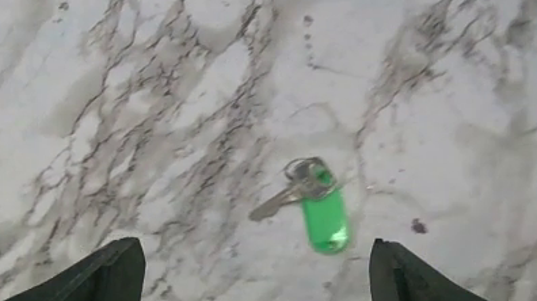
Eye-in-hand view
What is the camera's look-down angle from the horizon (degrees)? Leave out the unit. 62
